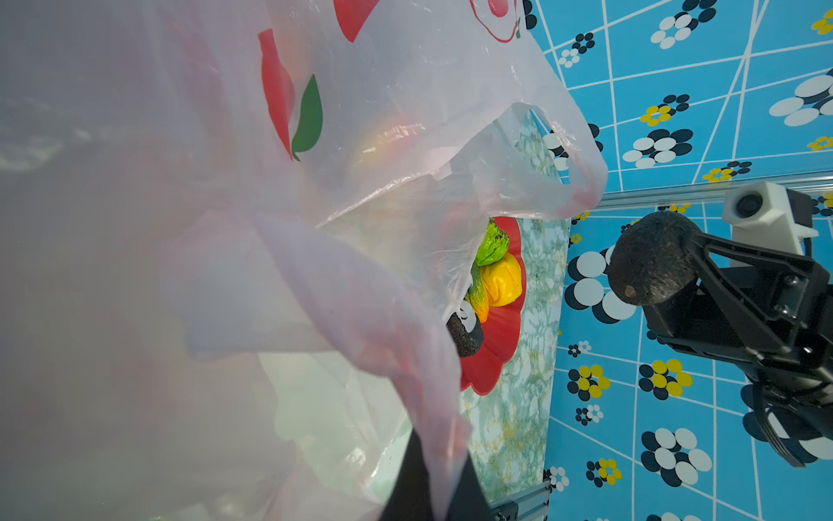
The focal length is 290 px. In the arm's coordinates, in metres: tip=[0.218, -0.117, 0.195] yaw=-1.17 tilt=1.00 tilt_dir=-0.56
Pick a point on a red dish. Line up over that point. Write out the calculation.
Red dish: at (501, 326)
Spot straight below the gripper: (402, 398)
Gap right in the image ~ 0.358 m
Gap up in the image ~ -0.060 m, after correcting for the viewing angle (in raw pixels, the point is above the landing spot)
Image right, in the arm's axes = (cos(yaw), sin(yaw)) = (cos(-1.17), sin(-1.17)) = (0.390, -0.921)
Image up, in the arm's axes = (-sin(yaw), cos(yaw)) = (0.921, 0.390)
Move = gap right * image right + gap up * image up = 0.358 * (0.390, -0.921) + (-0.060) * (0.921, 0.390) = (0.084, -0.353) m
Goal = tip + move = (0.218, -0.117) + (0.084, -0.353) = (0.302, -0.470) m
Distance to move = sqrt(0.084**2 + (-0.353)**2) = 0.363 m
Lined up before moving (within 0.02 m)? 0.363 >= 0.02, so no
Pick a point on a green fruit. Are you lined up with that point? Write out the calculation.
Green fruit: at (493, 248)
Spot straight below the gripper: (402, 398)
Gap right in the image ~ 0.280 m
Gap up in the image ~ 0.054 m
Image right, in the arm's axes = (cos(yaw), sin(yaw)) = (cos(-1.17), sin(-1.17)) = (0.390, -0.921)
Image up, in the arm's axes = (-sin(yaw), cos(yaw)) = (0.921, 0.390)
Move = gap right * image right + gap up * image up = 0.280 * (0.390, -0.921) + 0.054 * (0.921, 0.390) = (0.159, -0.237) m
Goal = tip + move = (0.218, -0.117) + (0.159, -0.237) = (0.377, -0.354) m
Distance to move = sqrt(0.159**2 + (-0.237)**2) = 0.285 m
Lined up (within 0.02 m)? 0.285 >= 0.02, so no
